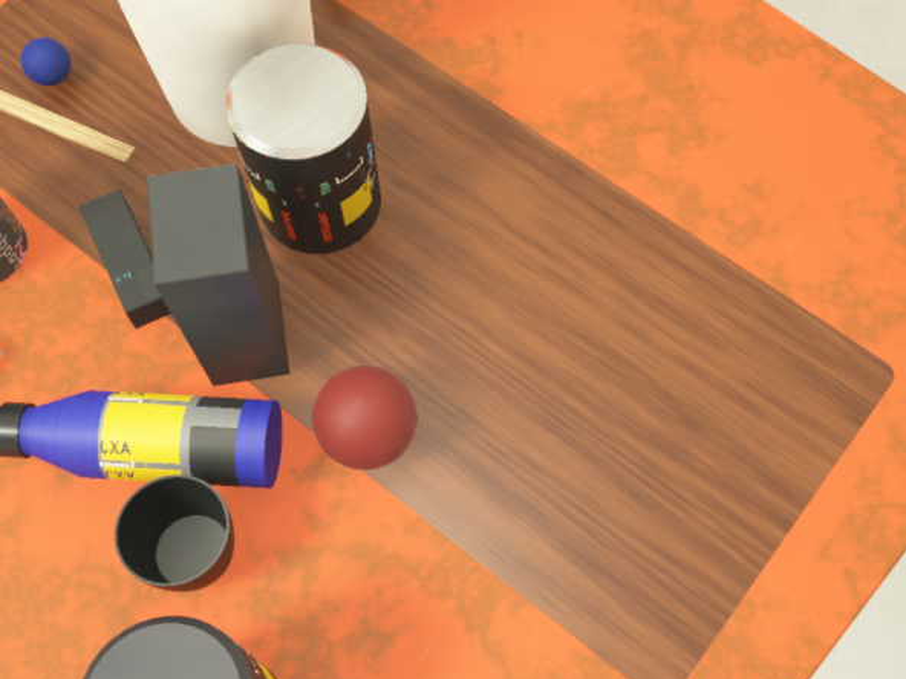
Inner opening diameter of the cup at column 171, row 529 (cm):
5
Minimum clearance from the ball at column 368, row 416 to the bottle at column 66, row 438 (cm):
2
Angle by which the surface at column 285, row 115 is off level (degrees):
0
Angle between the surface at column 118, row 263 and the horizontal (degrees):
0
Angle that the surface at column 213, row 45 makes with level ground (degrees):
88
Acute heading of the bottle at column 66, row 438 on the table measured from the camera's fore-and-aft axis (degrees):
84
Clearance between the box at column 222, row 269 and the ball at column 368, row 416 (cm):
3
